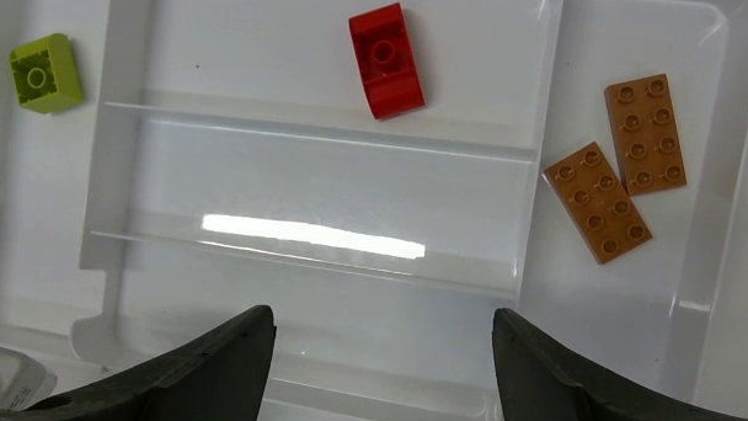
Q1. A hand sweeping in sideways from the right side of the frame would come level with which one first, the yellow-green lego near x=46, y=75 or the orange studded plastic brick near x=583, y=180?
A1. The orange studded plastic brick.

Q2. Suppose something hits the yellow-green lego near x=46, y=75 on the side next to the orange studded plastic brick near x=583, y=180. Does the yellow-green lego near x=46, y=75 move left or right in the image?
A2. Left.

